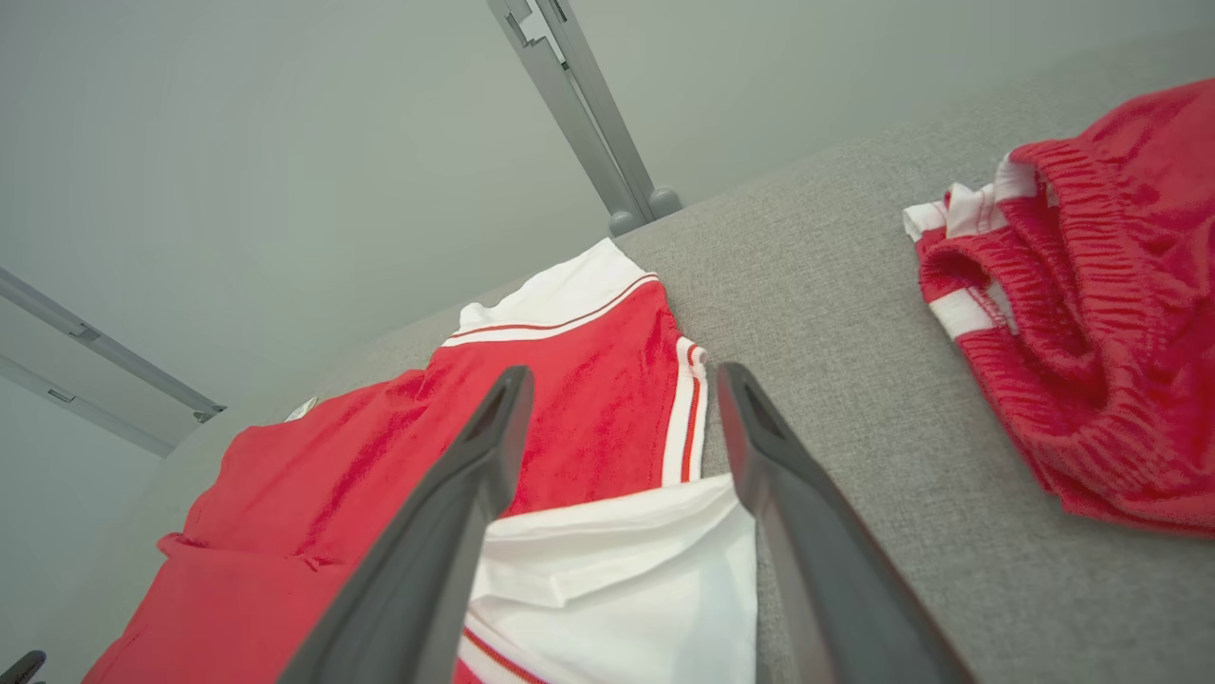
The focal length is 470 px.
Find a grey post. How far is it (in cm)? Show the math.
Pixel: (579, 104)
Edge pixels: (555, 120), (609, 90)
Size in pixels = sqrt((609 - 555)**2 + (120 - 90)**2) = 62 px
Real size ~ 6.8 cm
Distance = focal length * real size / size in pixels = 470 * 6.8 / 62 = 51.5 cm
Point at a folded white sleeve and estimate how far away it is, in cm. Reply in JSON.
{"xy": [626, 560], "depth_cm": 16.0}
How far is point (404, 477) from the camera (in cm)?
24.4
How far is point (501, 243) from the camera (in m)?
0.638
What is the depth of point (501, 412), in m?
0.091
